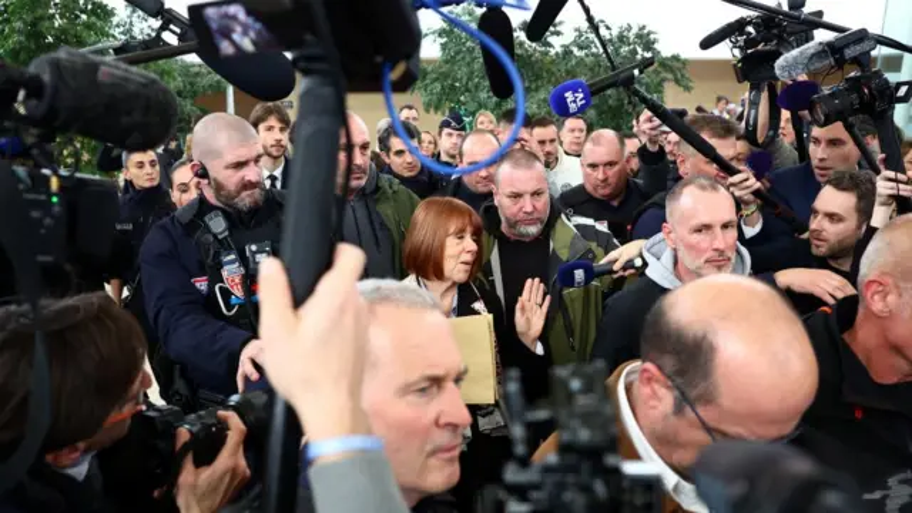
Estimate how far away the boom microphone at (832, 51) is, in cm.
261.7
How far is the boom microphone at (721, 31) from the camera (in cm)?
324.8
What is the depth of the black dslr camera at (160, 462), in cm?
145.9
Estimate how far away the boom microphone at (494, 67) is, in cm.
119.0
